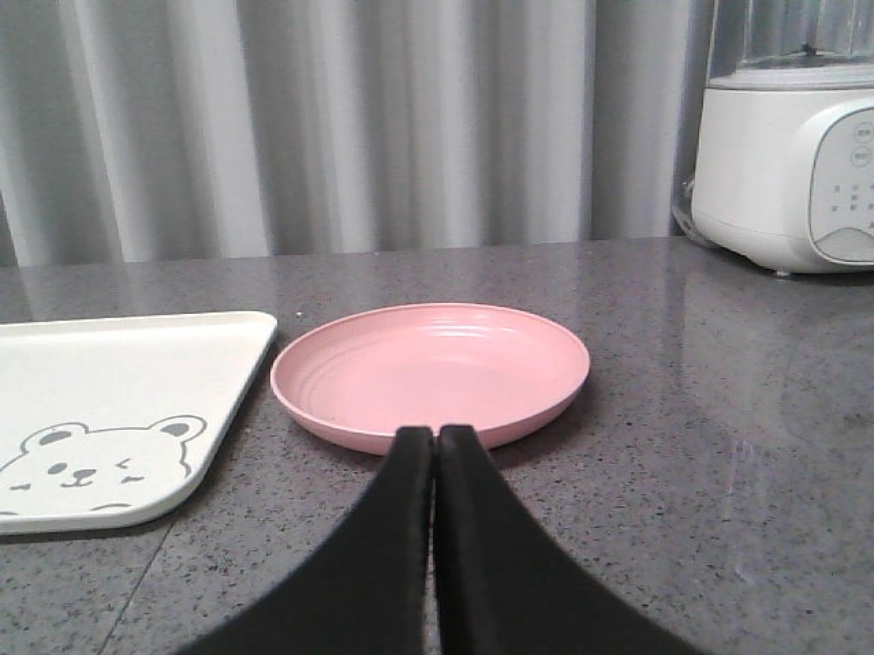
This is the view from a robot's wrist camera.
### tcp to the tray near <119, 405> along the approach axis, how far
[m] Digits only.
0.277

### how much further does the gripper need to advance to be level with the round pink plate
[m] Digits only.
0.302

### The tray near <119, 405>: left or right of the hand?
left

### Is the gripper's aim off the round pink plate by no more than 0.05m?
No

